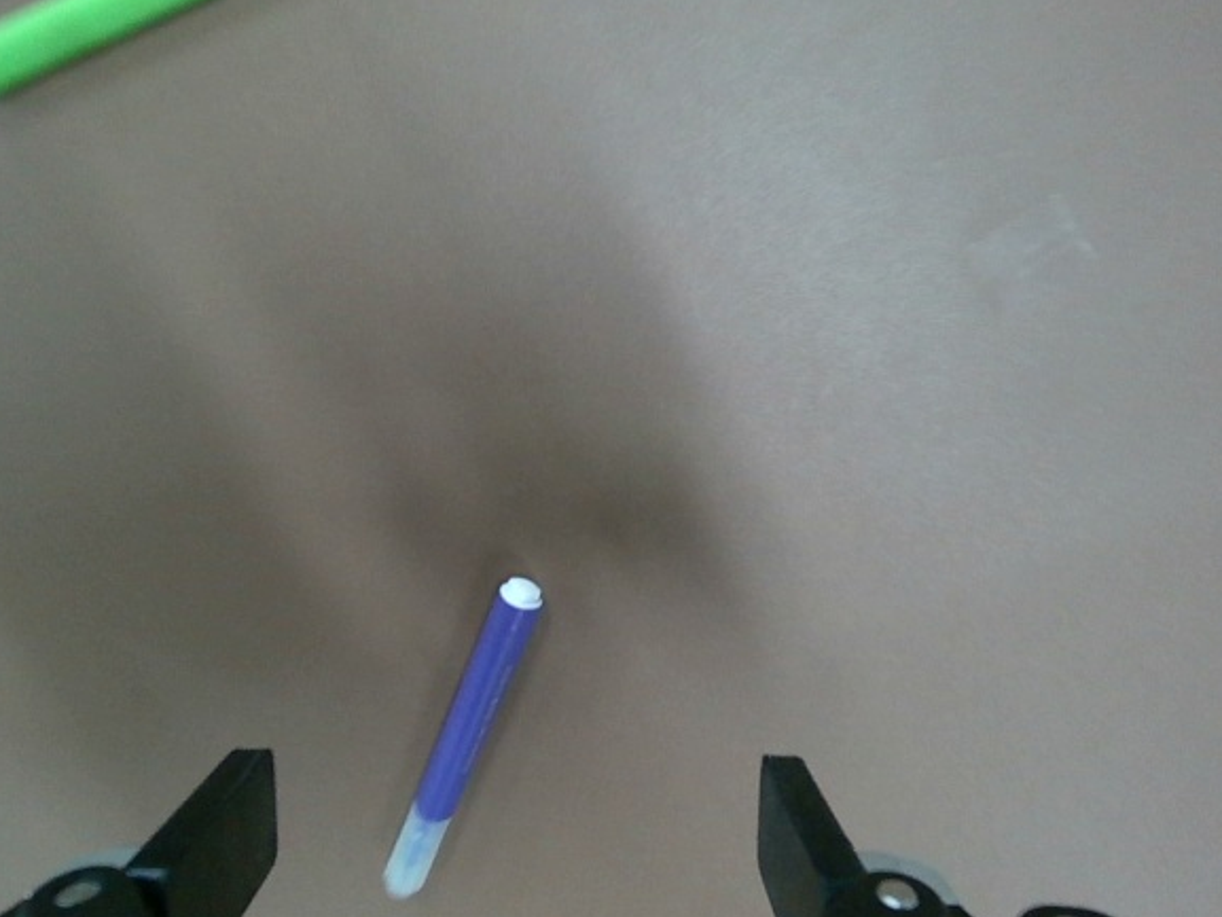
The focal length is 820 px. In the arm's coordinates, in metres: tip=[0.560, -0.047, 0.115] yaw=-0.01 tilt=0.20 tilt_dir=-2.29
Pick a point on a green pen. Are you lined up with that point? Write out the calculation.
Green pen: pixel (92, 20)
Spot straight below the gripper: (588, 561)
Offset right in the image ≈ -0.157 m
Offset up in the image ≈ 0.176 m
Image right, in the arm's axes = (cos(yaw), sin(yaw)) = (cos(-0.01), sin(-0.01)) = (1.000, -0.010)
Image up, in the arm's axes = (-sin(yaw), cos(yaw)) = (0.010, 1.000)
Move = offset right × image right + offset up × image up = -0.157 × (1.000, -0.010) + 0.176 × (0.010, 1.000) = (-0.155, 0.178) m
Target = tip + move = (0.560, -0.047) + (-0.155, 0.178) = (0.405, 0.131) m
Length of the move = √((-0.155)² + 0.178²) = 0.236 m
Lined up (within 0.02 m)? 0.236 ≥ 0.02, so no
